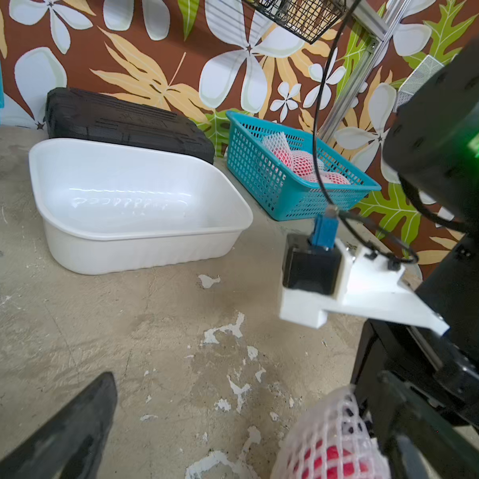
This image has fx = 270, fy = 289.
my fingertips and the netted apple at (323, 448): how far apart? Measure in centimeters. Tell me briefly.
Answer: Looks like 11.0 cm.
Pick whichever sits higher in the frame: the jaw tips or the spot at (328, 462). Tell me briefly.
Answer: In the frame, the jaw tips appear higher than the spot at (328, 462).
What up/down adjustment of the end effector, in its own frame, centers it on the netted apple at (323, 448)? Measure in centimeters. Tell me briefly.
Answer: Move the gripper 9.5 cm down.
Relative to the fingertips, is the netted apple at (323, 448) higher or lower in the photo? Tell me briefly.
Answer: In the photo, the netted apple at (323, 448) appears lower than the fingertips.
